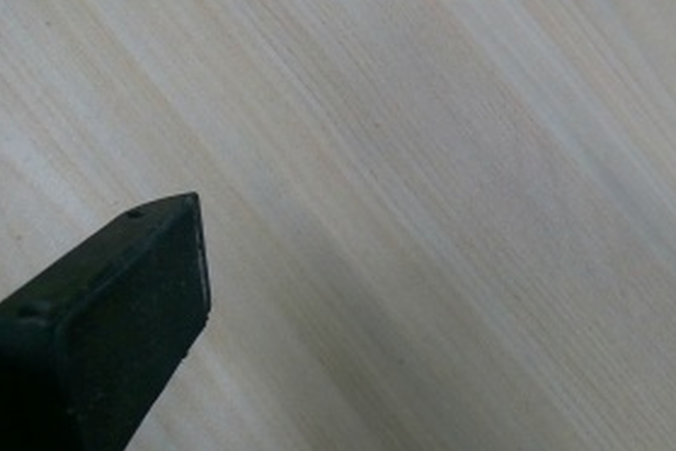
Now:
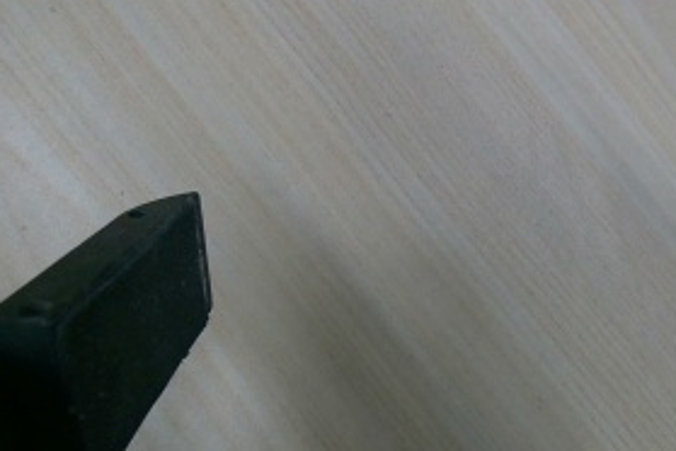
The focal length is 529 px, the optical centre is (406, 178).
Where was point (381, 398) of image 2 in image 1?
[371, 402]
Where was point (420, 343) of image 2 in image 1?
[409, 347]
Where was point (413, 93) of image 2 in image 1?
[400, 103]
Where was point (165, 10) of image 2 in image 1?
[159, 25]
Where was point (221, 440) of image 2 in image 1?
[214, 444]
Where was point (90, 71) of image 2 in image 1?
[85, 84]
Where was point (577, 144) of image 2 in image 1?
[562, 152]
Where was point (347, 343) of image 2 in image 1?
[337, 348]
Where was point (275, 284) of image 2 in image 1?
[266, 291]
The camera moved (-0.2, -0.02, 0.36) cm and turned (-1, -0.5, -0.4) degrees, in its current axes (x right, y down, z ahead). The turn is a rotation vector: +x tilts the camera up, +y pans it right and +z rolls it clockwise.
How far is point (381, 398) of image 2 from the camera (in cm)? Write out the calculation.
Same point in image 1: (371, 402)
Lens distortion: small
Corrected for the turn = (371, 402) rotated by (1, 0.5, 0.4) degrees = (374, 391)
Shift in x = 374 − 381 = -7 px, too small to triangulate
Depth by eye ≈ 13.4 cm
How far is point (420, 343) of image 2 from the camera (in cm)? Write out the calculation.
Same point in image 1: (409, 347)
Lens distortion: small
Corrected for the turn = (409, 347) rotated by (1, 0.5, 0.4) degrees = (412, 337)
Shift in x = 412 − 420 = -8 px, too small to triangulate
Depth by eye ≈ 13.7 cm
